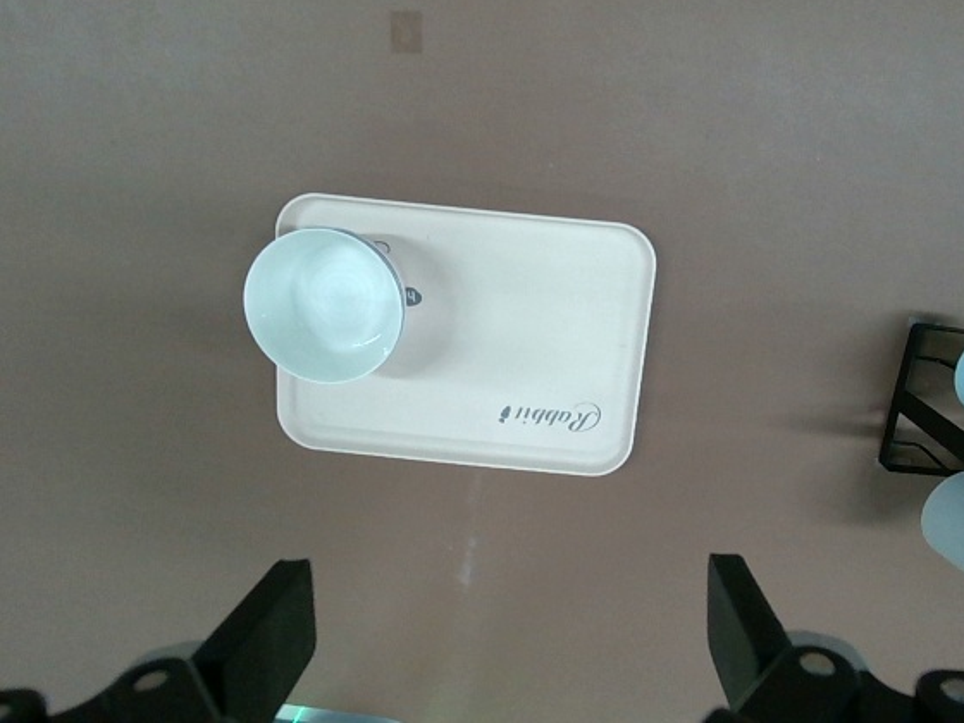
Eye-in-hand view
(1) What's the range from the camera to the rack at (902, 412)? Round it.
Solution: 55 cm
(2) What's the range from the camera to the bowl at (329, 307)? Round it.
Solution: 54 cm
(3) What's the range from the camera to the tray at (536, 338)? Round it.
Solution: 56 cm
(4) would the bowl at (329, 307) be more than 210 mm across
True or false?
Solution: False
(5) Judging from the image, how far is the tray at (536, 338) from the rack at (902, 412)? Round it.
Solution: 31 cm
